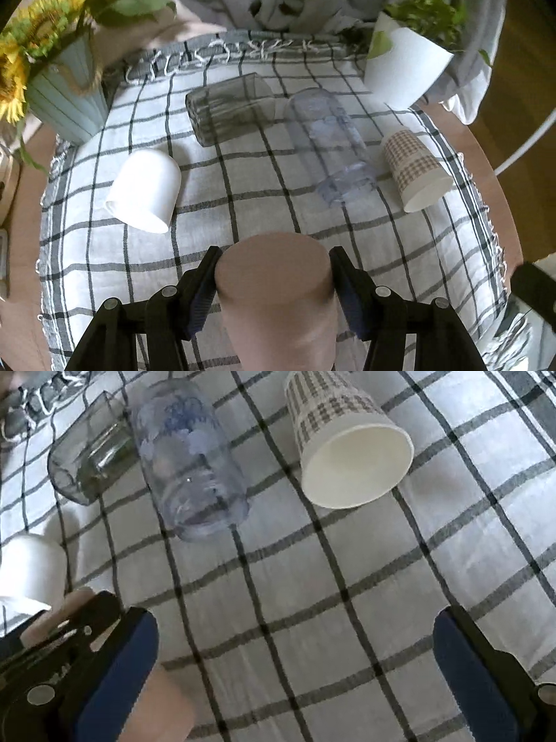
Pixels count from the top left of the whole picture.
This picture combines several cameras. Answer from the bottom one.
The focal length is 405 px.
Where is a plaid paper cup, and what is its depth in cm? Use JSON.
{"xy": [344, 441], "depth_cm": 22.6}
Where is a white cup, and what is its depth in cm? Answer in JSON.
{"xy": [30, 569], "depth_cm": 29.5}
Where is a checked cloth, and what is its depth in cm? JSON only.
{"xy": [356, 577], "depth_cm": 25.7}
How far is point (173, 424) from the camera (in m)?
0.28
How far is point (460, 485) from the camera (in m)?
0.26
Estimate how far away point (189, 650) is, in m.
0.27
